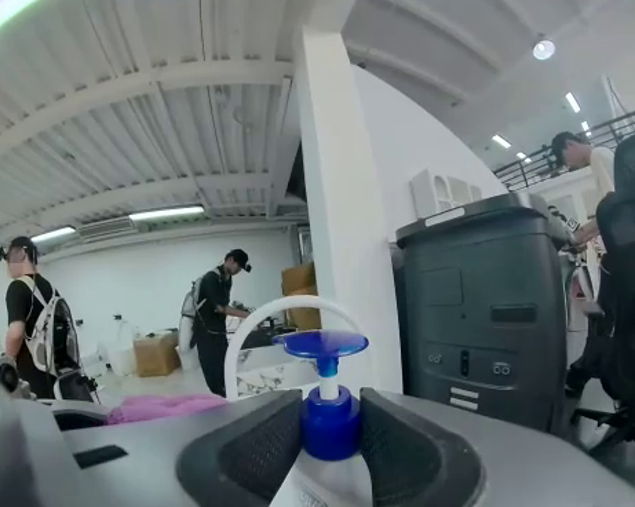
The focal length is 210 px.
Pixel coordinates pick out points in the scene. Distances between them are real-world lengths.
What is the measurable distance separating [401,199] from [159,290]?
4196 millimetres

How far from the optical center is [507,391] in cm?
37.4

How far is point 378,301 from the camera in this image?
2.341 feet

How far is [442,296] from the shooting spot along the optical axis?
1.988 feet

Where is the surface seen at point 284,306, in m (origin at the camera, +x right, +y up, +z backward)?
(-0.041, -0.065, -0.250)

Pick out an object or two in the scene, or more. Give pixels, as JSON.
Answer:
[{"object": "soap dispenser", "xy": [320, 502]}]

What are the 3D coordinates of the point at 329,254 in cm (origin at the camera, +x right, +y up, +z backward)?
(4.2, -0.2, -71.5)

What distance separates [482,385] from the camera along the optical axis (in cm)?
44.1

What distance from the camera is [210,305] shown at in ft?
5.895

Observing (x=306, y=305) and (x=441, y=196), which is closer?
(x=306, y=305)

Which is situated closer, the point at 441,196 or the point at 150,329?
the point at 441,196

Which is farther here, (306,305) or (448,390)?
(448,390)

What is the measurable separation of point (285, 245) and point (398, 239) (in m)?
3.421

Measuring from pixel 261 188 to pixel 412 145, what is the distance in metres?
2.089

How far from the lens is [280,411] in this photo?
76mm

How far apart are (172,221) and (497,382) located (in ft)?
15.759

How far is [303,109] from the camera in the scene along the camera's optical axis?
94.3 cm

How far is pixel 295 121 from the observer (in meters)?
1.819
